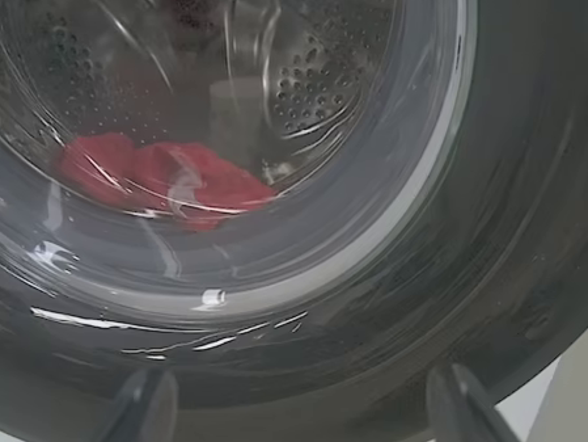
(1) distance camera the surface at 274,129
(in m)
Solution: Estimated at 0.461 m.
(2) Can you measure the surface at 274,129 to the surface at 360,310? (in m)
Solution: Best guess: 0.145 m.
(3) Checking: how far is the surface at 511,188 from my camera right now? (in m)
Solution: 0.351 m, roughly.
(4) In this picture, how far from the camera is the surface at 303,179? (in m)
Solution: Roughly 0.457 m.
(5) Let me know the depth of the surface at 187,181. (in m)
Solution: Around 0.478 m.
